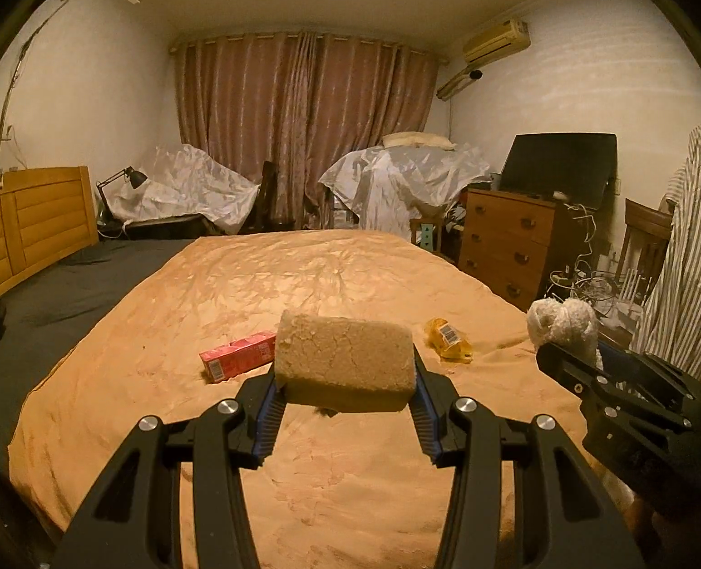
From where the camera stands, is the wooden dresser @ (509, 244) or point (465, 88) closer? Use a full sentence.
The nearer to the camera, of the wooden dresser @ (509, 244) and point (465, 88), is the wooden dresser @ (509, 244).

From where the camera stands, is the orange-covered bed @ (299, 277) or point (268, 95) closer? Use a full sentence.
The nearer to the camera, of the orange-covered bed @ (299, 277) and point (268, 95), is the orange-covered bed @ (299, 277).

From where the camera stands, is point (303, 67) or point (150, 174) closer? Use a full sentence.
The nearer to the camera, of point (303, 67) and point (150, 174), is point (150, 174).

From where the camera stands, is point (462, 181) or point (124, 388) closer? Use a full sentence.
The nearer to the camera, of point (462, 181) and point (124, 388), is point (124, 388).

